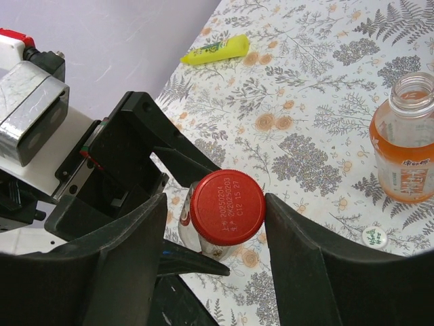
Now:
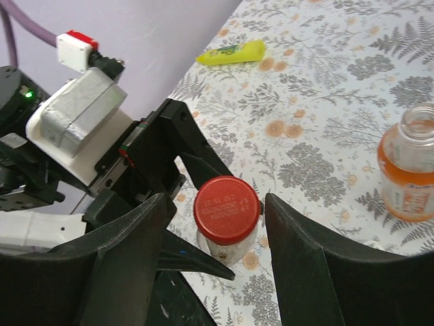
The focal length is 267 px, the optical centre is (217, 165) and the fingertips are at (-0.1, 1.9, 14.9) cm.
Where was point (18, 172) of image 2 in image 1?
out of view
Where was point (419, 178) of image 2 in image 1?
[415, 153]
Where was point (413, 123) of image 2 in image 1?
[405, 96]
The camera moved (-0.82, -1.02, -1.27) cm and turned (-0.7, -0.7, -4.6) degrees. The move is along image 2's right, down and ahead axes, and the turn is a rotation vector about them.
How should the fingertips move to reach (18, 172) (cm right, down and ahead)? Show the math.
Match in image 1: out of view, so can't triangulate
Estimated depth ~ 23.1 cm
Right of the camera ~ -17.4 cm
Down from the camera ~ 0.5 cm
Offset = (right, down, depth) - fingertips = (-17.4, 0.5, 23.1) - (-0.1, 1.9, 14.9) = (-17.3, -1.4, 8.2) cm
Between the fingers? no
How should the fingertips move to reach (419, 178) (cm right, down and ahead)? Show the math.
Match in image 1: (415, 153)
Lens distortion: small
With the camera's turn undone = (415, 153) rotated by (0.7, 0.7, 4.6) degrees = (421, 166)
Shift in y = 166 - 178 = -12 px
Pixels from centre = 166 - 165 = 1 px
Depth = (focal length * move down - pixels from centre * move ahead) / shift = (267 * (-1.02) - 1 * (-1.27)) / (-12) = (-272.34 - (-1.27)) / (-12) = -271.07 / (-12) = 22.6 cm
Right of the camera ~ 17.4 cm
Down from the camera ~ 1.1 cm
Offset = (right, down, depth) - fingertips = (17.4, 1.1, 22.6) - (-0.1, 1.9, 14.9) = (17.5, -0.8, 7.7) cm
Between the fingers? no
